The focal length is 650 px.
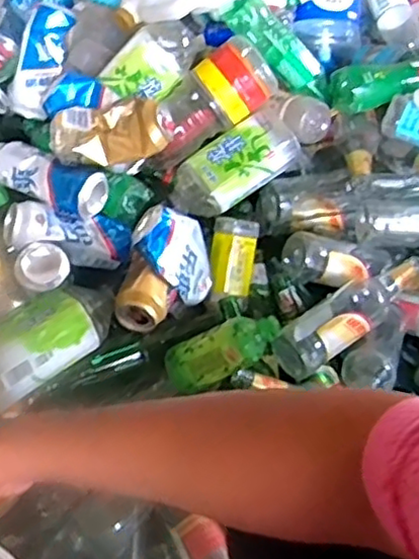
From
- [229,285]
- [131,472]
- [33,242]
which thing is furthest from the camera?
[229,285]

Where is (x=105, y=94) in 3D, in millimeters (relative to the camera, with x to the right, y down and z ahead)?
(-144, -256, 885)

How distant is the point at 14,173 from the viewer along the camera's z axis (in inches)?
34.15

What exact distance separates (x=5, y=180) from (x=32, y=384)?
272 millimetres

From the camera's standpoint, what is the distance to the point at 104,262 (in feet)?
2.89

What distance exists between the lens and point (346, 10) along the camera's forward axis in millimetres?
1009

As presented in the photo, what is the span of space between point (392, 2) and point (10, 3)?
613 mm

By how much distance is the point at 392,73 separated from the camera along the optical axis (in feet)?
3.07

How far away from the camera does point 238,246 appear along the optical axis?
3.011 feet

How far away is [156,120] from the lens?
2.697ft

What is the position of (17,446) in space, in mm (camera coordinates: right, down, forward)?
(-137, 117, 484)

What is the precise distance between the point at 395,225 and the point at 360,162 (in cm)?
10.6

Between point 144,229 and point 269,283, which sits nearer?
point 144,229

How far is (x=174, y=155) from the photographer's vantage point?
37.21 inches

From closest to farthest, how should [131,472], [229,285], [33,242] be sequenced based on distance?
[131,472] → [33,242] → [229,285]

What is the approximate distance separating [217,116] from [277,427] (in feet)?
1.94

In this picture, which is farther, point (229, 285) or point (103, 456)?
point (229, 285)

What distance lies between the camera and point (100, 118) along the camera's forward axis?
862 millimetres

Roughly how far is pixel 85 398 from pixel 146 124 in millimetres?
380

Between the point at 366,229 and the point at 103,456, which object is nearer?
the point at 103,456

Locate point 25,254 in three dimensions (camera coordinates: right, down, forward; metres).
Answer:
(-0.228, -0.033, 0.817)

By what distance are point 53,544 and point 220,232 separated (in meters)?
0.44

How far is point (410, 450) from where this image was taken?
0.36 metres
